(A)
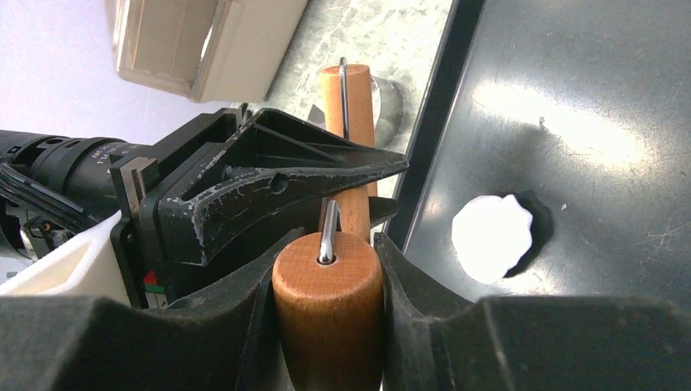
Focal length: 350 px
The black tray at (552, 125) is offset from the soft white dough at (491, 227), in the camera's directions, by 0.04m to the right, 0.07m up and 0.01m back.
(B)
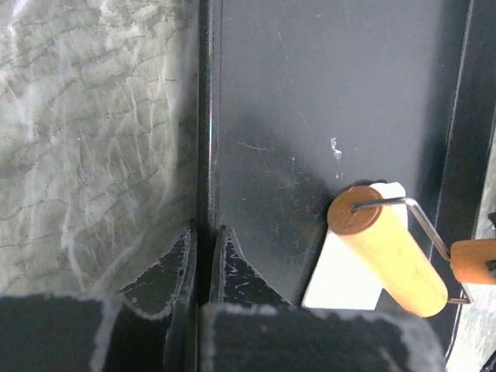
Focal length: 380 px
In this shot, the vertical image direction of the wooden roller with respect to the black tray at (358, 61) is down.
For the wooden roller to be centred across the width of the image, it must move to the left.
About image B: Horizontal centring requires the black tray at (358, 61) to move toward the left.
